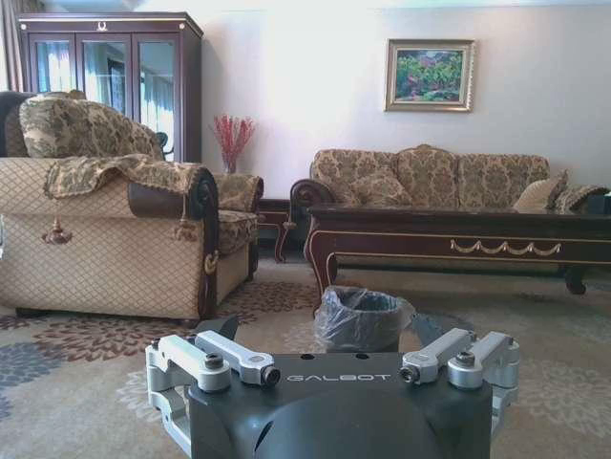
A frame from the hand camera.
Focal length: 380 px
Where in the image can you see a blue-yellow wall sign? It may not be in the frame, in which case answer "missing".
missing
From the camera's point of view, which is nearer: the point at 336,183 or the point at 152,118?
the point at 336,183
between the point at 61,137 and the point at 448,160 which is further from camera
the point at 448,160
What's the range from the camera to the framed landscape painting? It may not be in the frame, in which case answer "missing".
347 cm
